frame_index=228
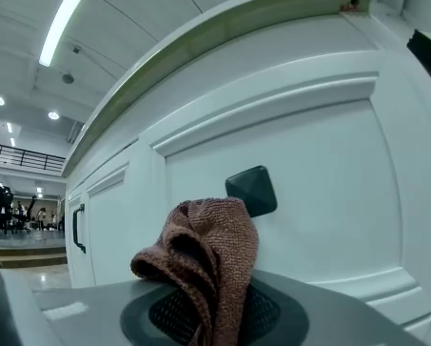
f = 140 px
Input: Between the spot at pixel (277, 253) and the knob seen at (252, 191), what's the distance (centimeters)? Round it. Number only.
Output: 5
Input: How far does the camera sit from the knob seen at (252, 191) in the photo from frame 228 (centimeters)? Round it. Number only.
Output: 9
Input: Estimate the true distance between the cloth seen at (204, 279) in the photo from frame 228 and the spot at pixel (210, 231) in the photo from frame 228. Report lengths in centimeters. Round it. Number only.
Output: 3
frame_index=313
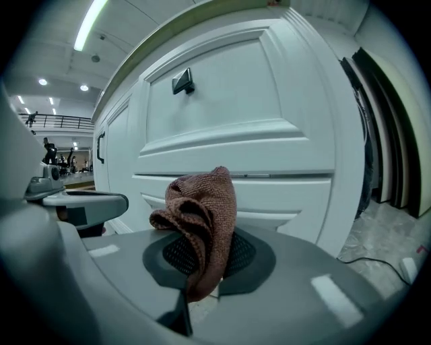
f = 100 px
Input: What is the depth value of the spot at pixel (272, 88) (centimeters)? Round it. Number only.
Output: 8
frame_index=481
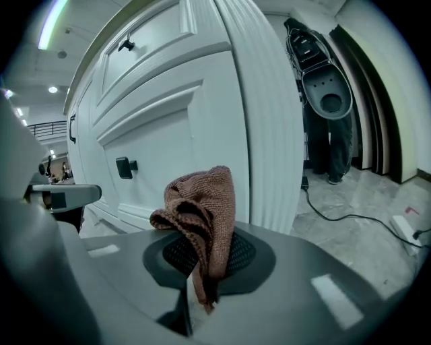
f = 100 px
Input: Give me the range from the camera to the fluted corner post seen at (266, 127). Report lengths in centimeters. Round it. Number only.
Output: 8
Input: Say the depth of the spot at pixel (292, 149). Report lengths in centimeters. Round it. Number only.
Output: 7
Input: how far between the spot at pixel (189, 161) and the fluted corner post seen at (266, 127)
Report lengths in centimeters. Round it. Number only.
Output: 8
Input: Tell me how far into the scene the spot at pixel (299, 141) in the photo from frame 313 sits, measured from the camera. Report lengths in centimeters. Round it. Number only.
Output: 7
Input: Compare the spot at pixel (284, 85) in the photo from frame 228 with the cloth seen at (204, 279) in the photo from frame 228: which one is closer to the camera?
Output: cloth seen at (204, 279) in the photo from frame 228
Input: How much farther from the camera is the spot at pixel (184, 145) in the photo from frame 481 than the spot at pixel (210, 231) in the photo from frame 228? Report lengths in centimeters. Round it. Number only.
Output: 2
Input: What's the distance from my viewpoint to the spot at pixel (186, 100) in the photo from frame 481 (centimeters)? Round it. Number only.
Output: 8
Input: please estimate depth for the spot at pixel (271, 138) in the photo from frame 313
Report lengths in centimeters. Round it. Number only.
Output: 8
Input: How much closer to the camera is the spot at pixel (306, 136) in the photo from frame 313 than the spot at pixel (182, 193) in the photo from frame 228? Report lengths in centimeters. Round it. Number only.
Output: 7
